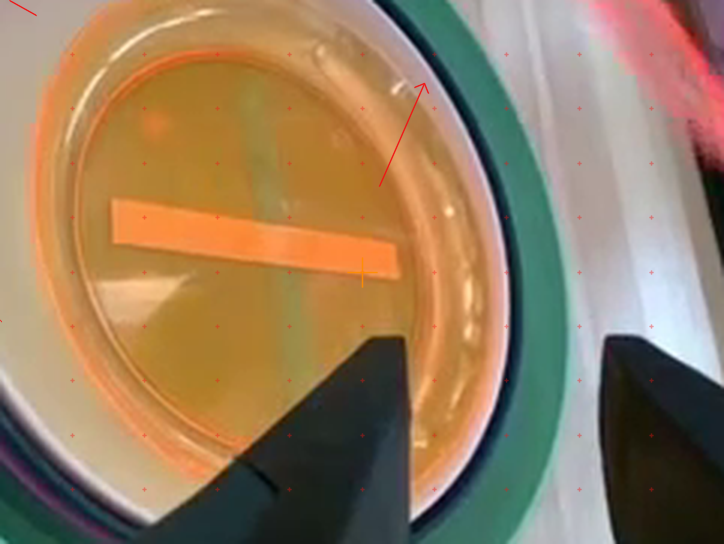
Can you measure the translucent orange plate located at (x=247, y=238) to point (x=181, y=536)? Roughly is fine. 21 cm
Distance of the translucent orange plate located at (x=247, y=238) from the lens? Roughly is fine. 27 cm
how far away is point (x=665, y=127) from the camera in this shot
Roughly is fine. 57 cm
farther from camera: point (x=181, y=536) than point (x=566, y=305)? no
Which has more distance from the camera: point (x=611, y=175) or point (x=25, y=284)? point (x=611, y=175)
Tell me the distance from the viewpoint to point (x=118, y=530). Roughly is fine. 21 cm
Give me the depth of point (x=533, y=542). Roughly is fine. 37 cm
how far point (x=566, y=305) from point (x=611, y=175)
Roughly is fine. 18 cm
